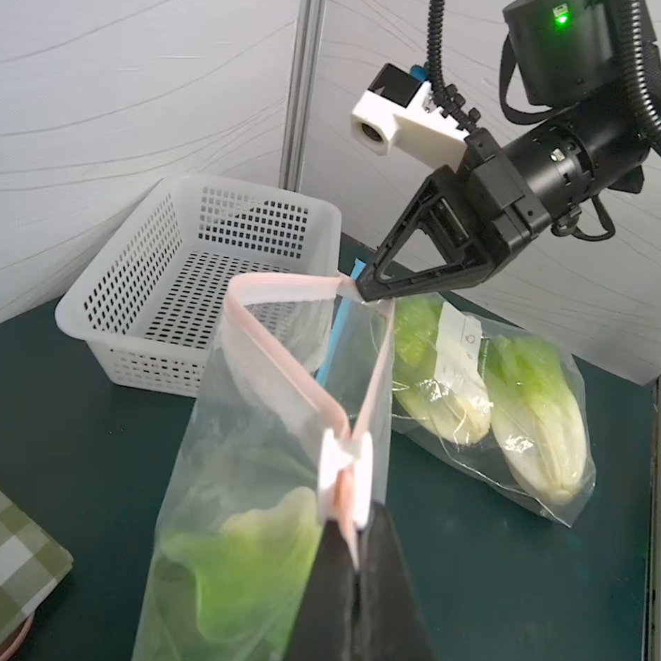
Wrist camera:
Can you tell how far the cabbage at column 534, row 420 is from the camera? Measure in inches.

Approximately 19.7 in.

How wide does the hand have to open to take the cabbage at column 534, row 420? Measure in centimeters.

Approximately 9.7 cm.

